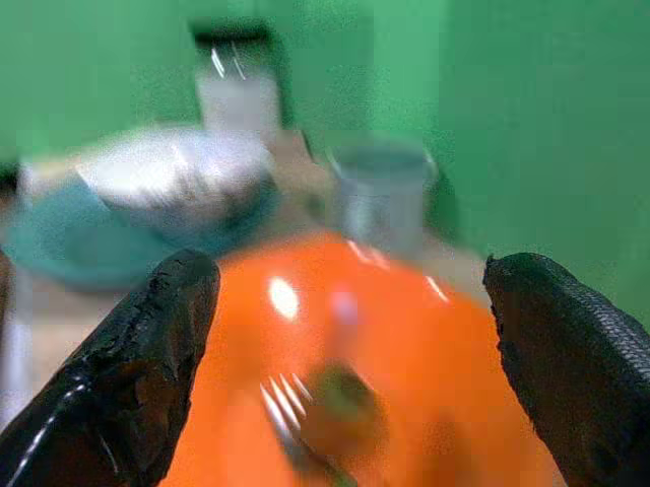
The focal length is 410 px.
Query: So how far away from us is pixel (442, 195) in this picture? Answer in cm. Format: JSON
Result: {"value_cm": 34.0}
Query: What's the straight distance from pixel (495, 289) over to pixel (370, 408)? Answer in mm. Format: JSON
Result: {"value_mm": 138}
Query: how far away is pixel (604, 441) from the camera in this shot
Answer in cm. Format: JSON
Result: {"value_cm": 6.3}
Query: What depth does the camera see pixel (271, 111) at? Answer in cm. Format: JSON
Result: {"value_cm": 52.1}
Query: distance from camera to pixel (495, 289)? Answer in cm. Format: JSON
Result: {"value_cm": 9.7}
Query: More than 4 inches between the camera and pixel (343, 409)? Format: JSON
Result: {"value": true}
